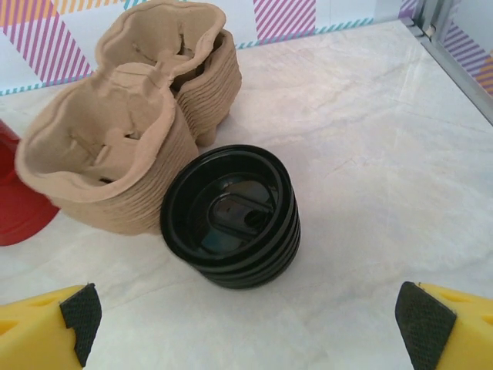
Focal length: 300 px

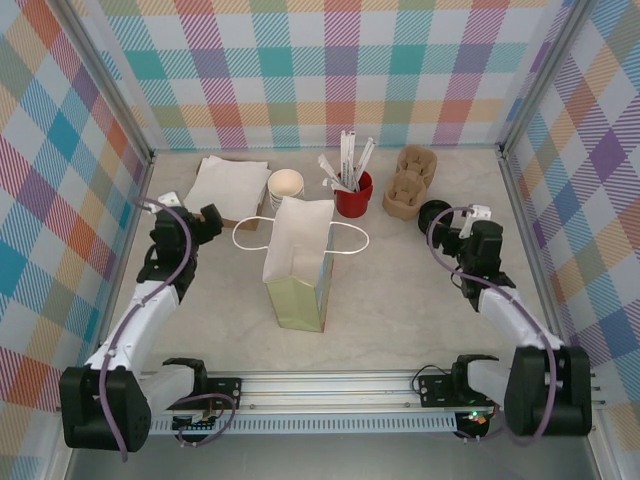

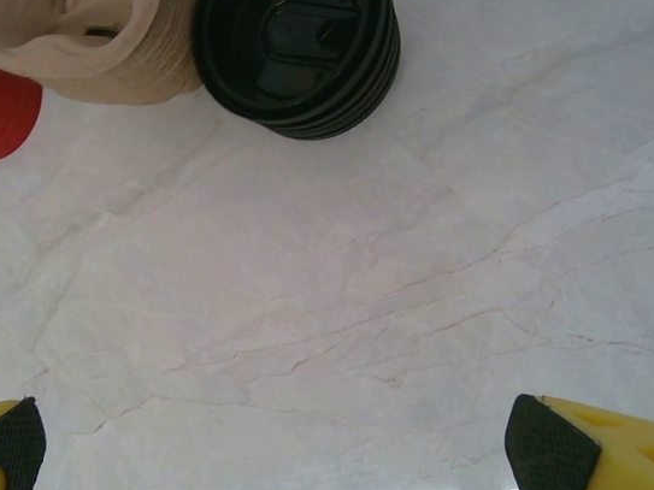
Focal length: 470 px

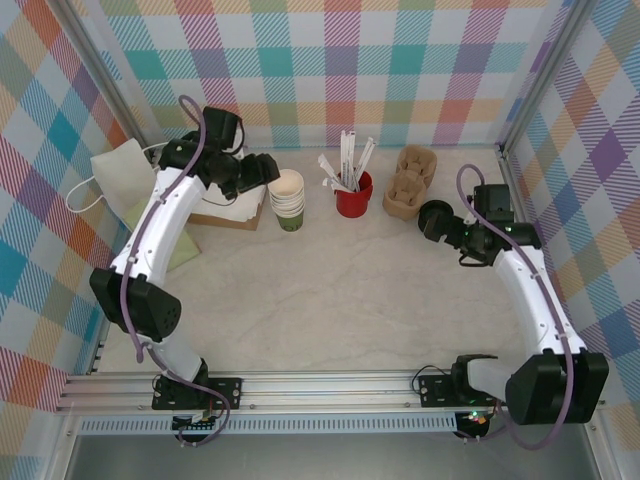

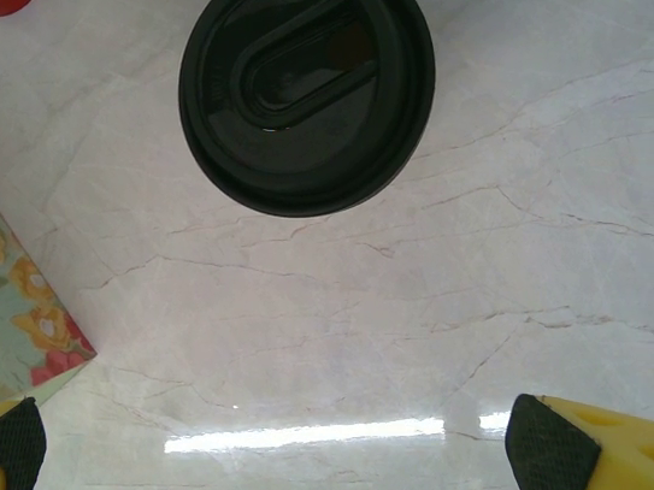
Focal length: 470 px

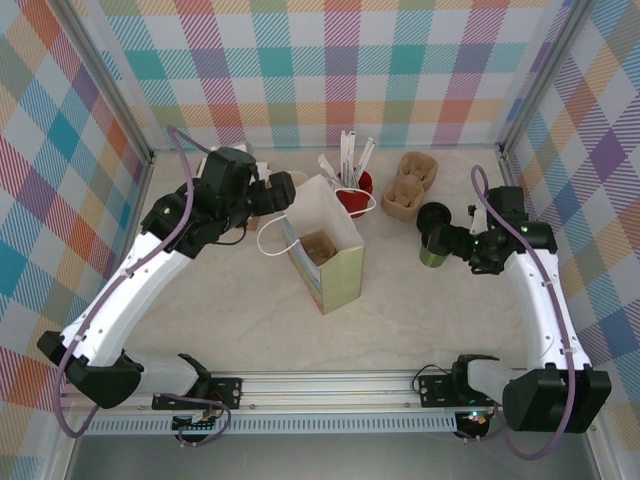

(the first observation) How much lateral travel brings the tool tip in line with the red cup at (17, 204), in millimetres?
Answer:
Left 201 millimeters.
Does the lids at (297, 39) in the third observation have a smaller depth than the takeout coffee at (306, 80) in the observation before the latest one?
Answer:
No.
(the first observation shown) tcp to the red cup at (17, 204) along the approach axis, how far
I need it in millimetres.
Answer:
Roughly 161 millimeters.
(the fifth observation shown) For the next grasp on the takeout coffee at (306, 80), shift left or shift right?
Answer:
Right.
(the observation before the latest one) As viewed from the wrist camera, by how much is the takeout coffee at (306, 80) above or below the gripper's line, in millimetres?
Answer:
Up 53 millimeters.
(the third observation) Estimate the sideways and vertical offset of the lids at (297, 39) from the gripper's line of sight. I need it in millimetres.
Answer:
Right 12 millimeters, up 62 millimeters.
